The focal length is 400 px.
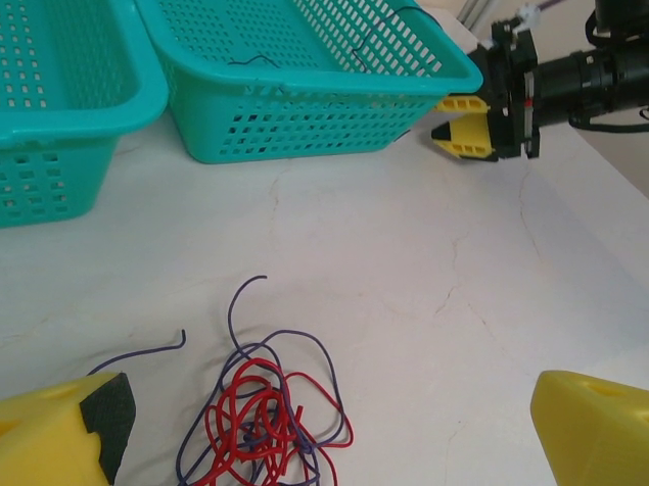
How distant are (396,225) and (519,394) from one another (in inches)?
6.22

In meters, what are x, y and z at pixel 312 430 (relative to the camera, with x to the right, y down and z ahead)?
(-0.007, 0.103, 0.221)

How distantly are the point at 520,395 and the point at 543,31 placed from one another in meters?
0.676

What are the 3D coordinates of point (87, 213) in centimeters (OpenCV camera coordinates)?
(-14.8, -1.8, 24.8)

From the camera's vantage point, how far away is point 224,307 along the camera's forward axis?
9.64 inches

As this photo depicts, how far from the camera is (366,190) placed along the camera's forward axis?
0.356m

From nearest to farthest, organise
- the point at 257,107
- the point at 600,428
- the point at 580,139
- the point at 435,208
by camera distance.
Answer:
the point at 600,428 → the point at 257,107 → the point at 435,208 → the point at 580,139

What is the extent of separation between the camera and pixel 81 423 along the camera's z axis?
0.077m

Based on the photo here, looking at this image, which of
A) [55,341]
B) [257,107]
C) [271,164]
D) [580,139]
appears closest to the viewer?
[55,341]

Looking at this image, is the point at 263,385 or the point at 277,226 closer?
the point at 263,385

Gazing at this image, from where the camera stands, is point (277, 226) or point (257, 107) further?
point (277, 226)

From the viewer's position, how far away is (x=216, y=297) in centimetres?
24.7

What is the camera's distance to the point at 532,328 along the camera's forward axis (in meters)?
0.330

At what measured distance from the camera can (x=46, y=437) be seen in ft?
0.224

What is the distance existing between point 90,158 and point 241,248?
109 millimetres

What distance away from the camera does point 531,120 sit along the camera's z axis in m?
0.353

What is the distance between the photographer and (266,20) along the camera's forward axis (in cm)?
46.5

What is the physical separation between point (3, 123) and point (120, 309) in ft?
0.367

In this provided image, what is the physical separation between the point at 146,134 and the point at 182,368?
184 mm

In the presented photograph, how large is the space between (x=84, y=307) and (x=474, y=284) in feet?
0.927

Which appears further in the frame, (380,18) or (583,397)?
(380,18)

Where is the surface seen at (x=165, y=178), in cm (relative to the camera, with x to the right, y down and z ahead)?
(-11.4, -4.6, 28.6)

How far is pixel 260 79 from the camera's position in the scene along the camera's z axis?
217 millimetres
